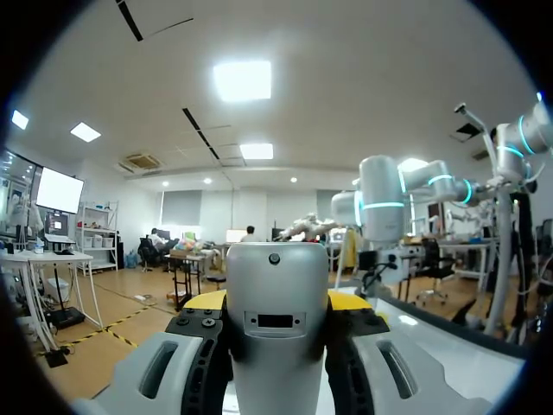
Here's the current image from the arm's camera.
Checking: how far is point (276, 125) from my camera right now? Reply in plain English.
It's about 8.5 feet away.

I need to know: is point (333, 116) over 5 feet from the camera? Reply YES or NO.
YES

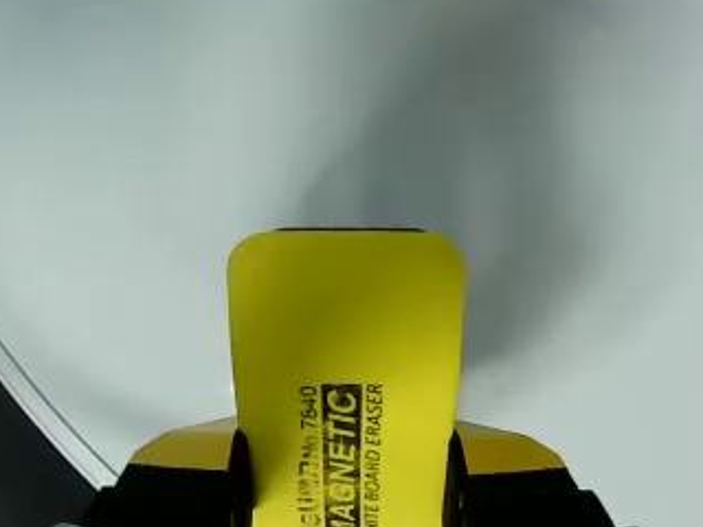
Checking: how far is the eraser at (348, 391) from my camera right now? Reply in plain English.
It's about 0.3 feet away.

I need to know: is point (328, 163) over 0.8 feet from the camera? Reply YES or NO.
NO

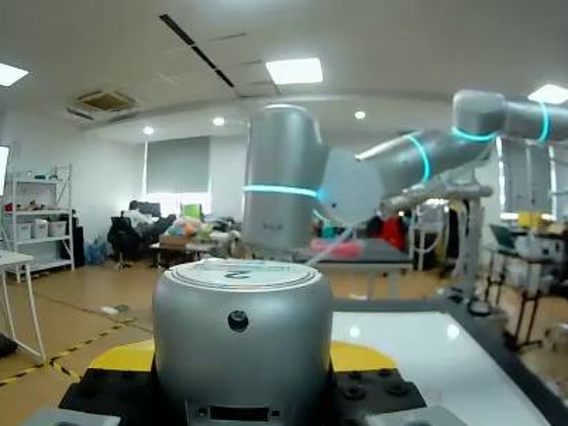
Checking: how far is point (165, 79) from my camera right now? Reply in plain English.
It's about 10.5 feet away.

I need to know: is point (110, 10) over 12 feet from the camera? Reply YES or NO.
NO

